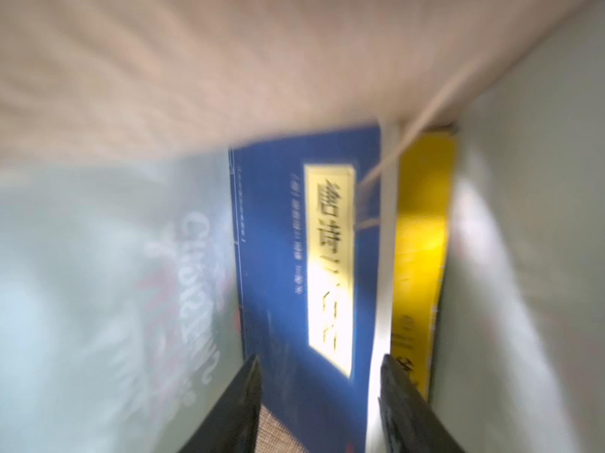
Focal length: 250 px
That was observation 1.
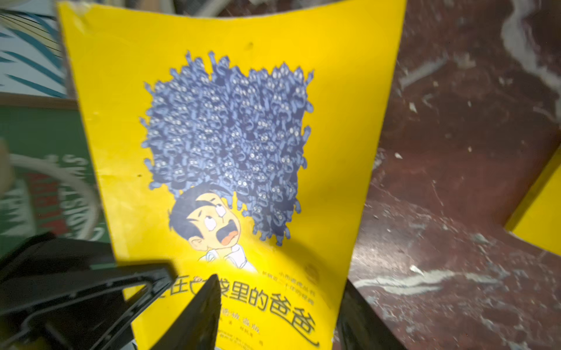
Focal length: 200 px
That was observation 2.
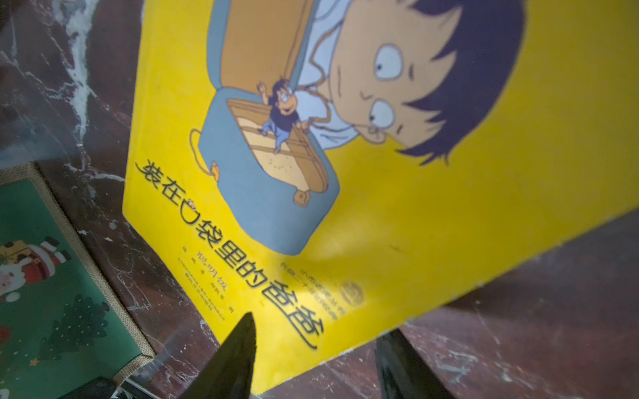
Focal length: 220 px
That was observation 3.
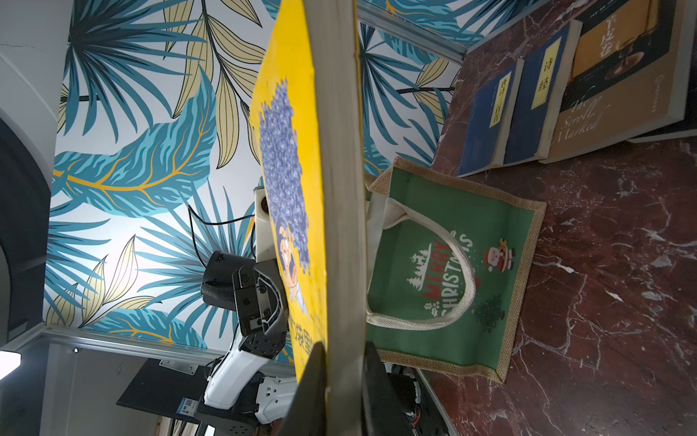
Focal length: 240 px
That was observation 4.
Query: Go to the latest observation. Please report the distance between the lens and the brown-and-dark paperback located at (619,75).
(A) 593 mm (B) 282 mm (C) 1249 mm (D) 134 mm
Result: B
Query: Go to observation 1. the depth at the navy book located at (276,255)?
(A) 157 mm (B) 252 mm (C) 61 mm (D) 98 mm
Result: A
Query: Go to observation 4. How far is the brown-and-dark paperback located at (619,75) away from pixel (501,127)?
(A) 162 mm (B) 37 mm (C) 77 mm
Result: A
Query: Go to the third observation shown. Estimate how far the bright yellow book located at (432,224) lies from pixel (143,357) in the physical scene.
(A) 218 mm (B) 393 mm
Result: B
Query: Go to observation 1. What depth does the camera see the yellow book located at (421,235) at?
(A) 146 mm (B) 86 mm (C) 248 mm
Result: A
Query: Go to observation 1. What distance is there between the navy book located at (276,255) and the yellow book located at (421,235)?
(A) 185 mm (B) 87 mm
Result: B
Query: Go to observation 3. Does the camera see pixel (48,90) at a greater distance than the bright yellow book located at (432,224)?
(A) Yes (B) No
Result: A
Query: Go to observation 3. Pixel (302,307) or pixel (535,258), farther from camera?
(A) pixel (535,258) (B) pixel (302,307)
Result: B
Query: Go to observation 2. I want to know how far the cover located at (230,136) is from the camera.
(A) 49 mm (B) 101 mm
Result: B
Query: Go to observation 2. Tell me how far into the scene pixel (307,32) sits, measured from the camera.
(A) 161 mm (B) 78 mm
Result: B
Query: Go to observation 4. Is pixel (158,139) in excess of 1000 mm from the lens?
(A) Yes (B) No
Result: B
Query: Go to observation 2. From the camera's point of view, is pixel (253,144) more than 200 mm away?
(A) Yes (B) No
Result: B
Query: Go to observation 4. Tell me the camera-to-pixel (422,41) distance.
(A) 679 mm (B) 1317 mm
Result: A
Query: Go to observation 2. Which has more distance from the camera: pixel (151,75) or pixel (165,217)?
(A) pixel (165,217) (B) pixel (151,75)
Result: A
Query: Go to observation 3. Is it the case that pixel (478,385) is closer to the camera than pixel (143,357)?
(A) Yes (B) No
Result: A
